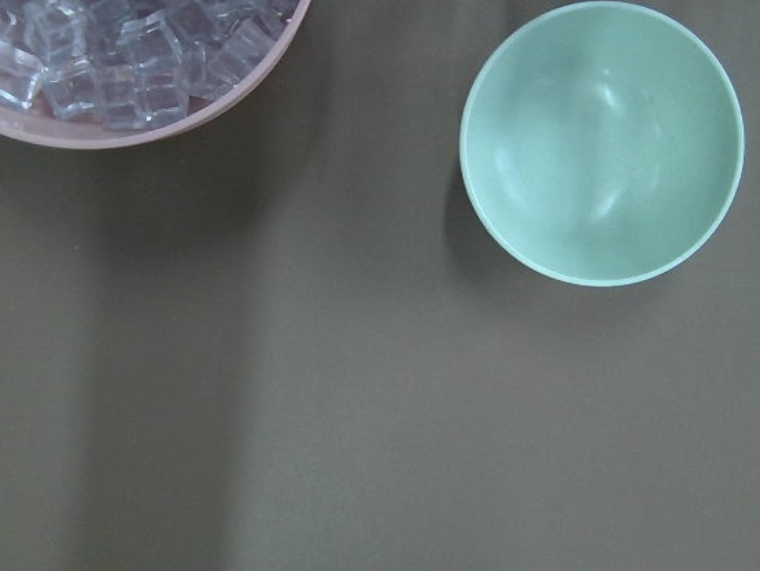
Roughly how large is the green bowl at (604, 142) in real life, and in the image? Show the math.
Actual size: about 13.7 cm
Edges: (501, 245), (703, 43)
Size in pixels = sqrt((703 - 501)^2 + (245 - 43)^2) = 286 px
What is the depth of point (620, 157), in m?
0.349
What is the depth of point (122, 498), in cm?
35.7
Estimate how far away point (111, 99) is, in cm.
30.3
